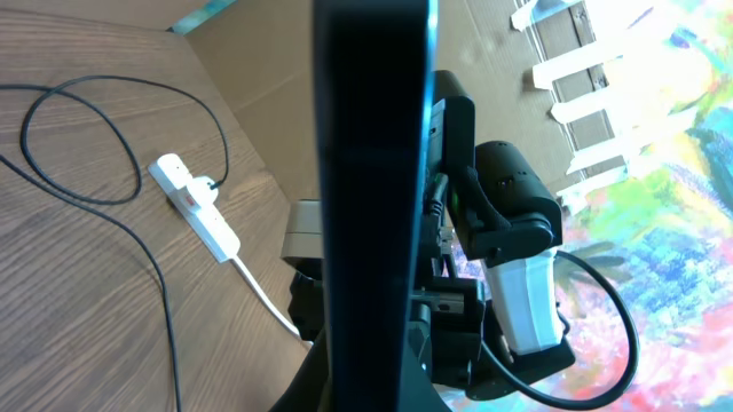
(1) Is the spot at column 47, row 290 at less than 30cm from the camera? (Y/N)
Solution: N
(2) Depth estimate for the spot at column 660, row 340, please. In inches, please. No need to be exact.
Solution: 46
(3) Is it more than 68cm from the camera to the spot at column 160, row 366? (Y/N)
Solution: N
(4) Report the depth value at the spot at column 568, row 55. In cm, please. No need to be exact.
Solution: 88
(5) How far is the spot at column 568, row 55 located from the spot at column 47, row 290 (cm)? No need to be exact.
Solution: 106
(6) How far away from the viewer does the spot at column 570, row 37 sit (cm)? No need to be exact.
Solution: 87
